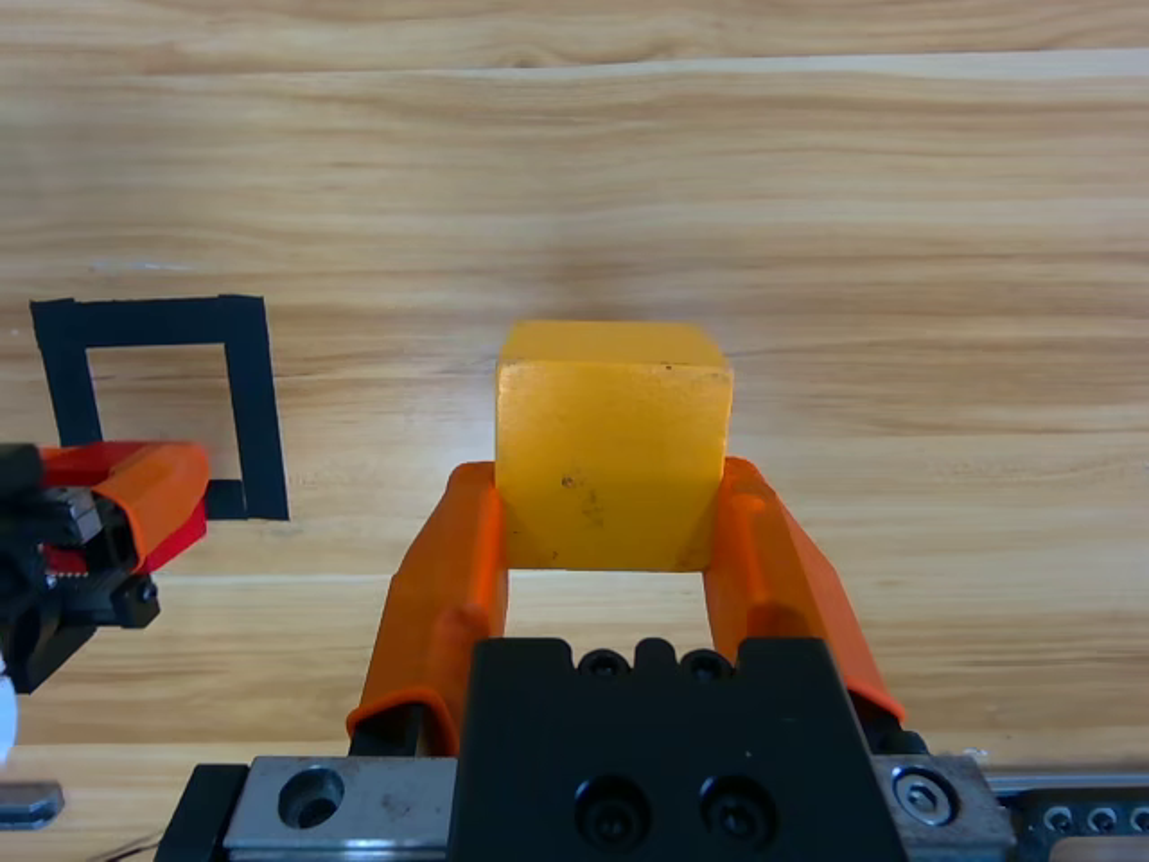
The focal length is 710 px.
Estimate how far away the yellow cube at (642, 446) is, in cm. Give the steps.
Actual size: about 4.0 cm
Endpoints: (495, 443), (723, 448)
Size in pixels = sqrt((723 - 495)^2 + (448 - 443)^2) = 228 px
Distance = focal length * actual size / size in pixels = 710 * 4.0 / 228 = 12.5 cm
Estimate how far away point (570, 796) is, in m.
0.065
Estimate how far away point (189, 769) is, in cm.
36.0
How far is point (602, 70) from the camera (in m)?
0.278
